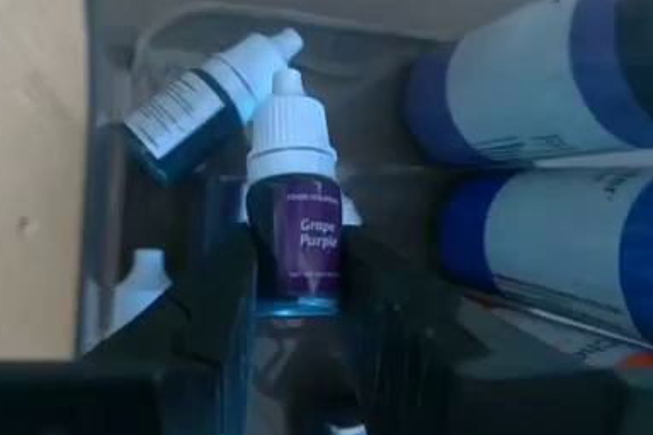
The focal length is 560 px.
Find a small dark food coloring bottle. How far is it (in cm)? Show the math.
Location: (293, 191)
Edges: (247, 192), (340, 192)
Size in pixels = 340 − 247 = 93 px
Real size ≈ 1.7 cm
Distance = focal length × real size ÷ size in pixels = 560 × 1.7 ÷ 93 = 10.2 cm
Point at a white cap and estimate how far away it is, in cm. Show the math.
Location: (289, 143)
Edges: (254, 126), (325, 122)
Size in pixels = √((325 − 254)² + (126 − 122)²) = 71 px
Real size ≈ 1.3 cm
Distance = focal length × real size ÷ size in pixels = 560 × 1.3 ÷ 71 = 10.3 cm
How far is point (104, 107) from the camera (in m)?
0.14
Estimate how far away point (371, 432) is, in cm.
8.6
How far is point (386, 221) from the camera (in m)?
0.16
